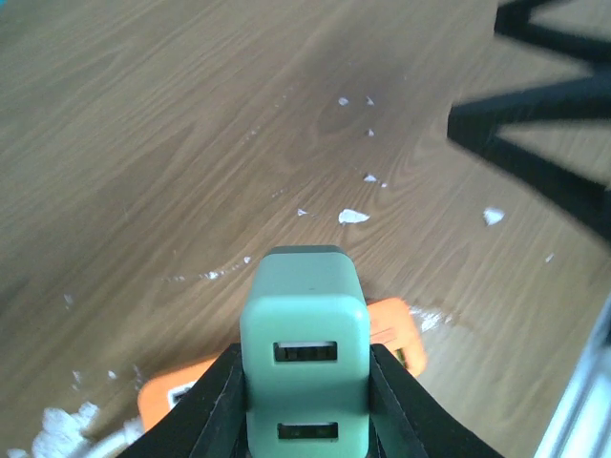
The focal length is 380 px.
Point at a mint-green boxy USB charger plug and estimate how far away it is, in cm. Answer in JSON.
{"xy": [304, 320], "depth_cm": 7.5}
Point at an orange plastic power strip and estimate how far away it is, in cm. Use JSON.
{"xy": [393, 326], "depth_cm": 22.5}
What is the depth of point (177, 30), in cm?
26.6
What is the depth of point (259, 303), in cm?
7.7
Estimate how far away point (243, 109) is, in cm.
26.6
